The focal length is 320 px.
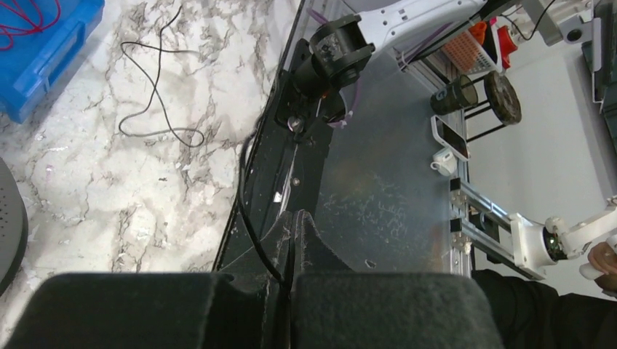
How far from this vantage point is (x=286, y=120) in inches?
20.20

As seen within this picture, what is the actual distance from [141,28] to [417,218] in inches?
23.33

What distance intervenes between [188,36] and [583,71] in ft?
9.34

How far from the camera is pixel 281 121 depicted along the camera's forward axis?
506mm

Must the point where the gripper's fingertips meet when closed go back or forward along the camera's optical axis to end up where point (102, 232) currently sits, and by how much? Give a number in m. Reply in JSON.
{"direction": "forward", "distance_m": 0.177}

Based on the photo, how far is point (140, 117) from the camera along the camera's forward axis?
380 millimetres

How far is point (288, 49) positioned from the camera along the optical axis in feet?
1.86

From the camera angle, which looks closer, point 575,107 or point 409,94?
point 409,94

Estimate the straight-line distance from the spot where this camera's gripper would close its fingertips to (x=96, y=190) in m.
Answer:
0.29

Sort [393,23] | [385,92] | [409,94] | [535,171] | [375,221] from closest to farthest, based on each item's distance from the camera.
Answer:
[393,23] → [375,221] → [385,92] → [409,94] → [535,171]

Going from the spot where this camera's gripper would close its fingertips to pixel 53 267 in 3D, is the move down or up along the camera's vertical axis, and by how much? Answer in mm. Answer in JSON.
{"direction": "down", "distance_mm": 65}

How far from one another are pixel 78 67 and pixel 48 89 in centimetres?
6.7

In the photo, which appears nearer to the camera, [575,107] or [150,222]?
[150,222]

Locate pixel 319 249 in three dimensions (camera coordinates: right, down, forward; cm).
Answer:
(0.2, 2.2, 9.5)

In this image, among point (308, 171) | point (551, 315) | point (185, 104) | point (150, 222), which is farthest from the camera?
point (551, 315)

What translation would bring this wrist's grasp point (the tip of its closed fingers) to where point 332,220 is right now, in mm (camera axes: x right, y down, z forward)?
(43, 51, 374)

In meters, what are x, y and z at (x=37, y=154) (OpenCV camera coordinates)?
(-0.272, -0.024, 0.310)

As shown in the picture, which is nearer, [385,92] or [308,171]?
[308,171]

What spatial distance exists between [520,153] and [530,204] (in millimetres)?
418

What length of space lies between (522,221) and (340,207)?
25.82 inches

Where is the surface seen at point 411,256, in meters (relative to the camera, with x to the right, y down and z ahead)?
(0.199, 0.156, 0.626)

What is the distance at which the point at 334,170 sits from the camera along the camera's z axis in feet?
1.82

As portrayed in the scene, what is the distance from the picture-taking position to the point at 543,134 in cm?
222.9

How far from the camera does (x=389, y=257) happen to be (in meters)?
0.58

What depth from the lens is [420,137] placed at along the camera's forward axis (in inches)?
30.15

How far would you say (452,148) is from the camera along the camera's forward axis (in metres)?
0.82

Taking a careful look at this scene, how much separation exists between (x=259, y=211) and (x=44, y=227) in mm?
233
